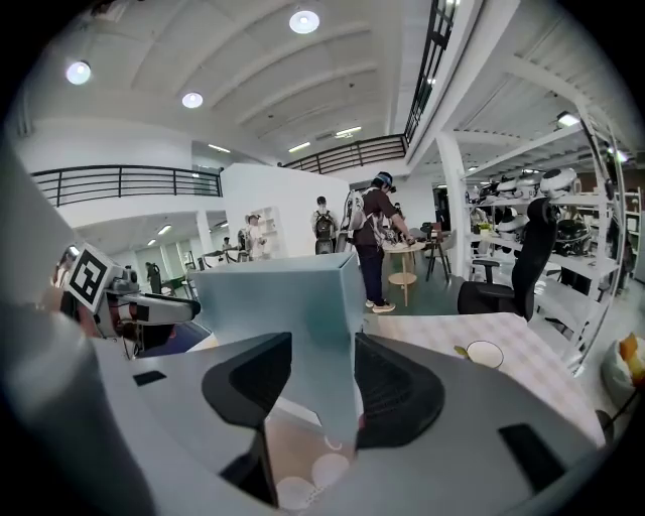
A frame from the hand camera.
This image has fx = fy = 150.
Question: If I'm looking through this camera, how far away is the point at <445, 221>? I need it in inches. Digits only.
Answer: 241.7

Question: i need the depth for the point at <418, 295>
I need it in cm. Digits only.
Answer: 185.4

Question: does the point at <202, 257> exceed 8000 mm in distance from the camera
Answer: Nope.

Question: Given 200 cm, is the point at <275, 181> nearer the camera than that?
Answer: Nope.

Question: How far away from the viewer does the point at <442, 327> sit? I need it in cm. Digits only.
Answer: 38.8

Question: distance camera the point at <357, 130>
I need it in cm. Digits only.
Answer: 585.8

